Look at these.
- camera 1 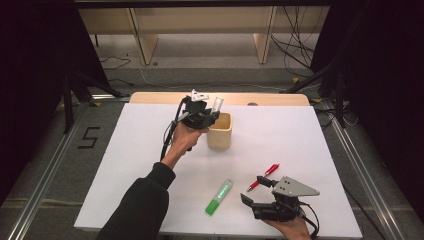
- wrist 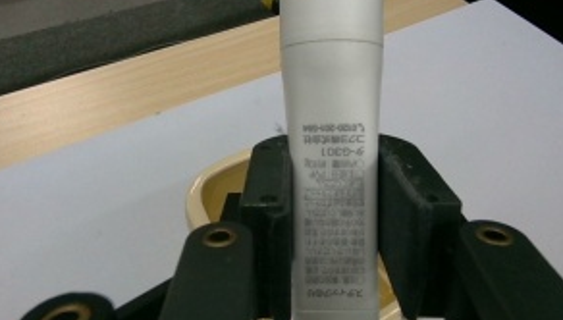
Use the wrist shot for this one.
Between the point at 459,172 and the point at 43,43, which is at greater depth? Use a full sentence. From the camera's viewpoint, the farther of the point at 459,172 and the point at 43,43 is the point at 43,43.
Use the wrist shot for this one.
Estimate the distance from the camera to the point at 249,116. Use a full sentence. In camera coordinates, the point at 249,116 has a depth of 33.3 centimetres.
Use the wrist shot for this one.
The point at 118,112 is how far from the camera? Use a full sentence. The range from the camera to the point at 118,112 is 35.0 centimetres.
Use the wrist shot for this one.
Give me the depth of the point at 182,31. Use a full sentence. Relative to the camera, the point at 182,31 sits at a depth of 153.8 centimetres.
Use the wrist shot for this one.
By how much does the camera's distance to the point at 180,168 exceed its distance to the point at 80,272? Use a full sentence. With the point at 80,272 set to zero depth, the point at 180,168 sits at 4.9 centimetres.
